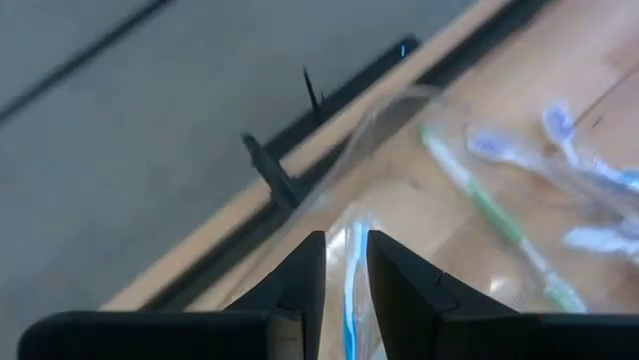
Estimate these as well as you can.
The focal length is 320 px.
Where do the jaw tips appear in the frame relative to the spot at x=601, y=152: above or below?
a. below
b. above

a.

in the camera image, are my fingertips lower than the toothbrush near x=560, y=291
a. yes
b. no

b.

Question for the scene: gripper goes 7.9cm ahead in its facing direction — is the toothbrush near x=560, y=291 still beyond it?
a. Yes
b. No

a.

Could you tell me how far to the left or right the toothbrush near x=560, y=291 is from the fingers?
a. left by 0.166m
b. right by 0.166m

b.

